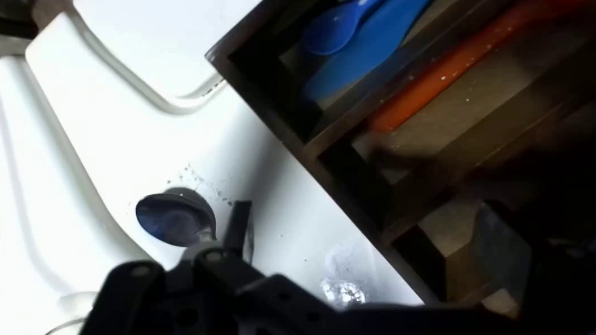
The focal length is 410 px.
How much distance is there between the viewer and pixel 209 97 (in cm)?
27.0

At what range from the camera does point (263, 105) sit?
214mm

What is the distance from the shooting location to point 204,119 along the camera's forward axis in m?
0.27

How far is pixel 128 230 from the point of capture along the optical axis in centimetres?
29.0

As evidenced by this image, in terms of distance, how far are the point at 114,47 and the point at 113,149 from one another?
2.95 inches

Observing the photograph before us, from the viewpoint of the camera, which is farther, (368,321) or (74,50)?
(74,50)

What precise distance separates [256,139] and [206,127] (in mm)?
34

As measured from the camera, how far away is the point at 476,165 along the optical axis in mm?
233

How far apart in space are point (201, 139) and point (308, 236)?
10.0 cm

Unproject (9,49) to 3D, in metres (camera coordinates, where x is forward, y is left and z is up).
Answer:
(1.119, 0.793, 0.326)

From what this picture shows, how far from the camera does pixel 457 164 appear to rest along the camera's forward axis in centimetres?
24.4

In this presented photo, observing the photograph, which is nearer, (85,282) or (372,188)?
(372,188)

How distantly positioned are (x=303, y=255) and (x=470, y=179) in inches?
4.95

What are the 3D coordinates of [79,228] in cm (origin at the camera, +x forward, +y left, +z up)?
(28.9, 15.4, -4.3)

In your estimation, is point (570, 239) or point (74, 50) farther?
point (74, 50)

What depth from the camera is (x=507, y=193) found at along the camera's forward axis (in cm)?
28.2

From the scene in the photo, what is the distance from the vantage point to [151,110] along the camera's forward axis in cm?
28.2

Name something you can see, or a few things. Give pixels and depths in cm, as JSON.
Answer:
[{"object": "orange utensil", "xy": [443, 80], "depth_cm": 24.8}, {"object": "blue spoon", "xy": [333, 32], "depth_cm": 23.2}, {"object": "cutlery rack", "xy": [303, 152], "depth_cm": 22.2}, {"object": "dark metal spoon", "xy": [175, 217], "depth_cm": 27.1}]
